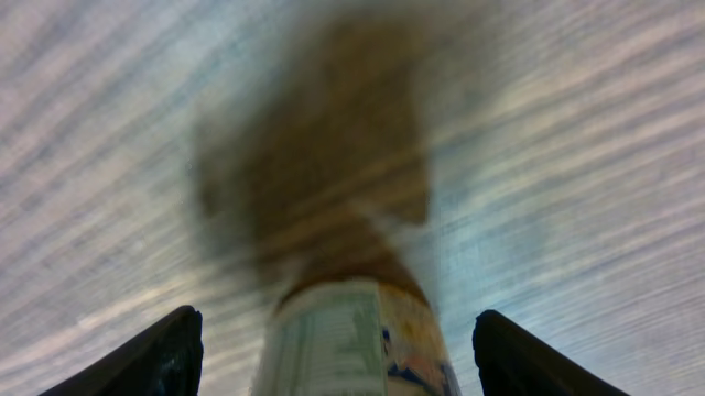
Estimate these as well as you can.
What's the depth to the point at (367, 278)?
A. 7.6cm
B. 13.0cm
B
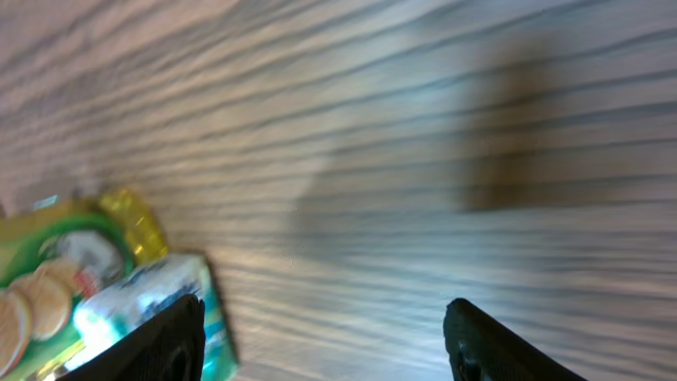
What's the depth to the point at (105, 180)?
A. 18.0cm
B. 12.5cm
A
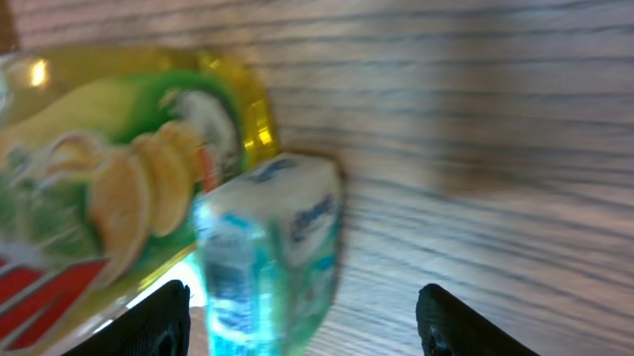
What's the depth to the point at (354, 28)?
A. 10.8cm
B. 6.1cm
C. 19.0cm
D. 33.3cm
A
